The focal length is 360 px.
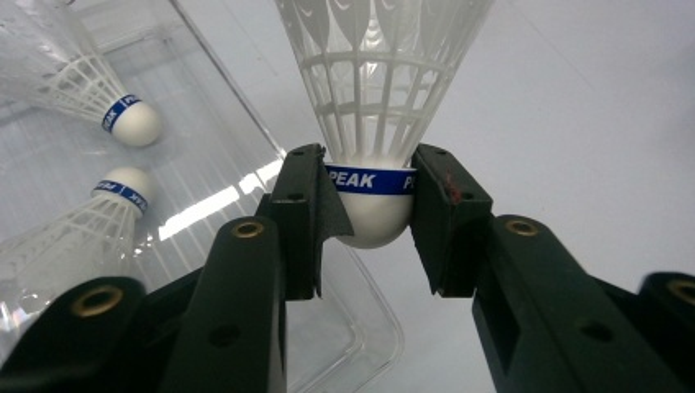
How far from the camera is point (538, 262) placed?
6.8cm

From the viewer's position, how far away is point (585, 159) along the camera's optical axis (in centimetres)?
26.1

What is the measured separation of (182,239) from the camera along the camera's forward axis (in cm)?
20.2

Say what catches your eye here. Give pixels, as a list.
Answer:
- white shuttlecock (372,123)

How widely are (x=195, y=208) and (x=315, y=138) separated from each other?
0.09 m

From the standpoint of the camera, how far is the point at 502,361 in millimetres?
71

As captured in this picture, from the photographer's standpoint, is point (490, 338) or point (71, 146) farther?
point (71, 146)

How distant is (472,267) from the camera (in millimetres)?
85

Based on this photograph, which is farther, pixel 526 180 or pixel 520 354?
pixel 526 180

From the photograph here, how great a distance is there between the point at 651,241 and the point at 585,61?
0.15m

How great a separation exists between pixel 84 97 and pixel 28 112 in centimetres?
6.3

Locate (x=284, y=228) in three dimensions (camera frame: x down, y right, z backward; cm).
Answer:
(0.7, -1.5, -8.2)

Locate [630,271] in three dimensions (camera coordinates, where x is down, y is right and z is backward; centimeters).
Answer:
(4.9, 18.9, -23.6)

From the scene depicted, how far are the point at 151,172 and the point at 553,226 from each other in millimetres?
260

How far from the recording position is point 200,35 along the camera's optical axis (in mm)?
245

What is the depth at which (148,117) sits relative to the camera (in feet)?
0.65

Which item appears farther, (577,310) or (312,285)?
(312,285)

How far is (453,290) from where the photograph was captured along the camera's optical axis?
0.289 ft
